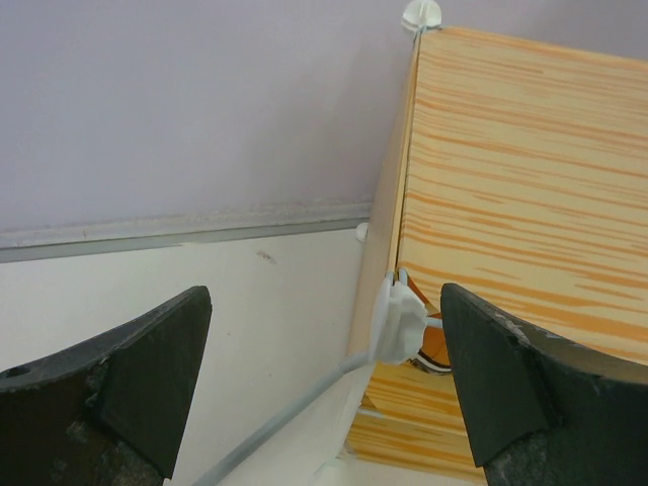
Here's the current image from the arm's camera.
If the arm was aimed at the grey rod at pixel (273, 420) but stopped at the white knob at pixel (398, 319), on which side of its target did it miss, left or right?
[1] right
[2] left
[1] right
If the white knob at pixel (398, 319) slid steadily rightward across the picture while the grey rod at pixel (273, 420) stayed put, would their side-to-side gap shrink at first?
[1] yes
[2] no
[2] no
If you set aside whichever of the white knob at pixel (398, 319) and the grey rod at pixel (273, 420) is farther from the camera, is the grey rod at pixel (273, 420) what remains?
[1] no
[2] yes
[1] no
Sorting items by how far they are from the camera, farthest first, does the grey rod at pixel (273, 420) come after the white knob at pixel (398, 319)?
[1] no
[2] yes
[1] no
